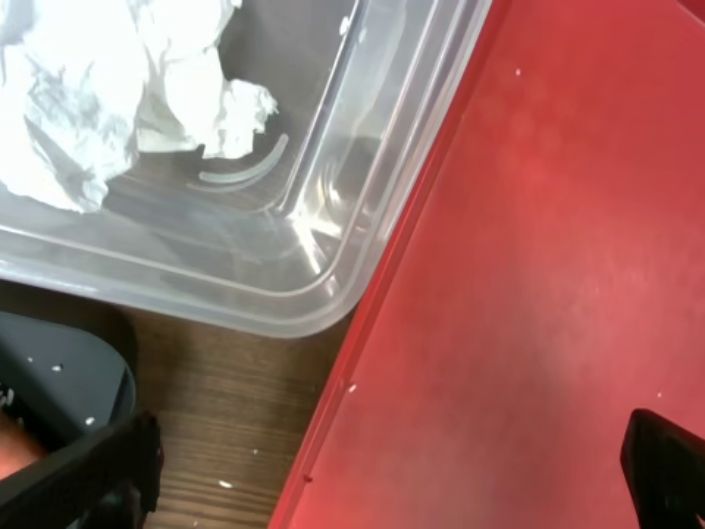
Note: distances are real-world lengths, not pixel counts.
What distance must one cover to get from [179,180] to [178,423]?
114mm

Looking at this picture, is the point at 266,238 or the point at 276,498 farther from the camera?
the point at 276,498

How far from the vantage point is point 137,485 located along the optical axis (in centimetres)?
9.0

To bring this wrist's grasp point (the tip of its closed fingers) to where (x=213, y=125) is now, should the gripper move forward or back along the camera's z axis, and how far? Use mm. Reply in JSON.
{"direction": "forward", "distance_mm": 72}

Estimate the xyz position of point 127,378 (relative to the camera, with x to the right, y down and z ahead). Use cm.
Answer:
(-9.7, 4.9, 21.5)

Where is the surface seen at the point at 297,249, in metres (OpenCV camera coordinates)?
(-0.023, -0.007, 0.211)

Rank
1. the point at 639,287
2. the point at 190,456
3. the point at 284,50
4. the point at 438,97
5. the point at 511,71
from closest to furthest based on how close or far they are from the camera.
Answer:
the point at 438,97, the point at 284,50, the point at 511,71, the point at 190,456, the point at 639,287

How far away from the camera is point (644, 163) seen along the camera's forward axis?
24.0 centimetres

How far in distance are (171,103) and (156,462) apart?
0.375ft

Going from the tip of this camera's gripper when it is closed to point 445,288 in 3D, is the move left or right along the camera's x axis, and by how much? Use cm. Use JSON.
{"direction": "right", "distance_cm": 3.9}

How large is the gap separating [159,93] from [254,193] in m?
0.055

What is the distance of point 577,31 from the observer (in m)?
0.214

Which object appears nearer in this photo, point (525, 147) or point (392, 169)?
point (392, 169)

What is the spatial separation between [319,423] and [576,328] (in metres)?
0.151

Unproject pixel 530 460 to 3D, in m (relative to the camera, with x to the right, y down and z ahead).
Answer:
(0.108, 0.118, 0.277)

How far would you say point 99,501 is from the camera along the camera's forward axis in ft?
0.265

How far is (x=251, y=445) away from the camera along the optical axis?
24.0cm

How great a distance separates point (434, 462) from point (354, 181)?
0.533 feet

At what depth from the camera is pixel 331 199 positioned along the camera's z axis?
0.684 feet

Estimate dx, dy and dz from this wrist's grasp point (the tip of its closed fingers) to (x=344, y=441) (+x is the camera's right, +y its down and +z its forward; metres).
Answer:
(-0.012, 0.057, 0.152)

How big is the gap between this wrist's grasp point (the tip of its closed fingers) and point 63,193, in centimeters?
10.4

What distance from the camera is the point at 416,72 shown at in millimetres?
112

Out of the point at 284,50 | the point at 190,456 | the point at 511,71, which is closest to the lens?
the point at 284,50

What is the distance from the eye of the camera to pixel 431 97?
107mm

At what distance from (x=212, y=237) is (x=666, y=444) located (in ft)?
0.562

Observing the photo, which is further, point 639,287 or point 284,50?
point 639,287

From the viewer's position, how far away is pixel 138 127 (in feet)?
0.490
